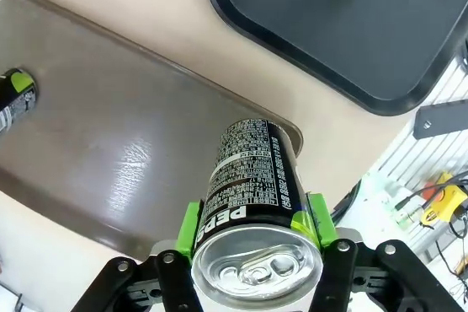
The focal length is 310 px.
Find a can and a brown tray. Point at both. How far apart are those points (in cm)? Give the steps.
Can: at (257, 259), depth ≈ 10.3 cm
Brown tray: at (111, 156), depth ≈ 33.3 cm
Gap across the image ≈ 14.9 cm
Depth gap = 33.3 − 10.3 = 23.0 cm
Total distance = √(gap across the image² + depth gap²) = √(14.9² + 23.0²) = 27.4 cm
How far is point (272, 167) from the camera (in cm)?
13.3
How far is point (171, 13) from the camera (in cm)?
26.2
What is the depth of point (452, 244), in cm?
57.1
